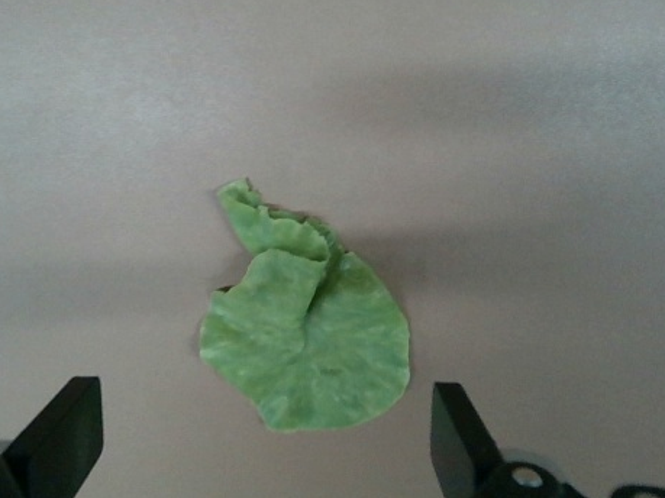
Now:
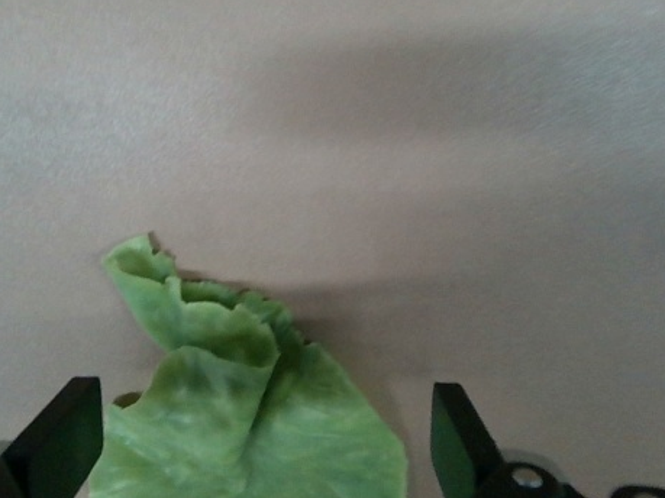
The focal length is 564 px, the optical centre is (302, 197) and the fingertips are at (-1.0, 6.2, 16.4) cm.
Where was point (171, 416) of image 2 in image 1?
[259, 295]
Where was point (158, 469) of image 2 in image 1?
[245, 336]
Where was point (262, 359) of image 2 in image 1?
[320, 258]
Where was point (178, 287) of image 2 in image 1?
[266, 212]
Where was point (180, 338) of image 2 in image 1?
[266, 243]
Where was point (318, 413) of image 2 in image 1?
[352, 295]
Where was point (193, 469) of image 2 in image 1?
[269, 335]
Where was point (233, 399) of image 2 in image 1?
[300, 283]
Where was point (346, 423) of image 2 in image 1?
[371, 303]
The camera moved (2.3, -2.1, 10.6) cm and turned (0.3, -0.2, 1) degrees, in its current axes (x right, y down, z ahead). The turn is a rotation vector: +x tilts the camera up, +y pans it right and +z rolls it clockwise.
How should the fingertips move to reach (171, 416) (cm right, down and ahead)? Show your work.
In image 1: (259, 295)
Lens distortion: small
With the camera's turn undone = (259, 295) rotated by (-0.3, 0.2, -1) degrees = (263, 299)
Shift in y = 299 - 416 = -117 px
Pixels from centre = 299 - 197 = 102 px
Depth = (focal length · move down - pixels from centre · move ahead) / shift = (564 · (-2.1) - 102 · 10.6) / (-117) = (-1184.4 - 1081.2) / (-117) = -2265.6 / (-117) = 19.4 cm
Right of the camera = (x - centre x) · depth / focal length = (171 - 302) · 19.4 / 564 = -4.5 cm
Down from the camera = (y - centre y) · depth / focal length = (416 - 197) · 19.4 / 564 = 7.5 cm
From the fingertips = (right, down, depth) - fingertips = (-4.5, 7.5, 19.4) - (-1.0, 6.2, 16.4) = (-3.5, 1.3, 3.0) cm
Between the fingers? no
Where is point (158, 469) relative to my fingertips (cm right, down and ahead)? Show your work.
In image 1: (245, 336)
Lens distortion: small
With the camera's turn undone = (245, 336) rotated by (-0.3, 0.2, -1) degrees = (249, 340)
Shift in y = 340 - 469 = -129 px
Pixels from centre = 340 - 197 = 143 px
Depth = (focal length · move down - pixels from centre · move ahead) / shift = (564 · (-2.1) - 143 · 10.6) / (-129) = (-1184.4 - 1515.8) / (-129) = -2700.2 / (-129) = 20.9 cm
Right of the camera = (x - centre x) · depth / focal length = (158 - 302) · 20.9 / 564 = -5.3 cm
Down from the camera = (y - centre y) · depth / focal length = (469 - 197) · 20.9 / 564 = 10.1 cm
From the fingertips = (right, down, depth) - fingertips = (-5.3, 10.1, 20.9) - (-1.0, 6.2, 16.4) = (-4.3, 3.9, 4.5) cm
Between the fingers? no
